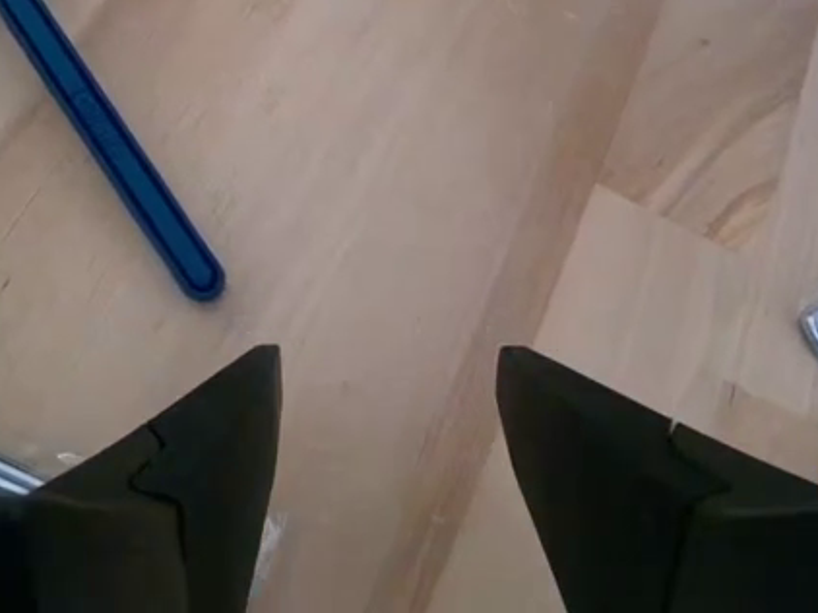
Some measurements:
**Question:** Give me the in-plane correction for aiming the gripper at the blue razor at x=70, y=99.
1) 7 cm left / 4 cm up
2) 7 cm left / 4 cm down
3) 7 cm right / 4 cm down
4) 7 cm right / 4 cm up
**Answer:** 1

